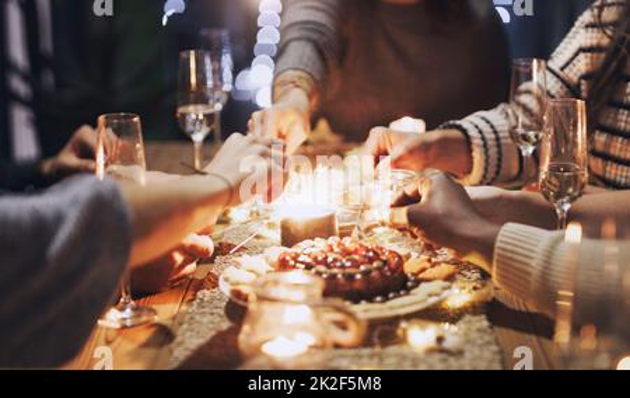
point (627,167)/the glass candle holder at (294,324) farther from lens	point (627,167)
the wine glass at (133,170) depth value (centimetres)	135
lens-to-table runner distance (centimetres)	125
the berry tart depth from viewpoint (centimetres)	129
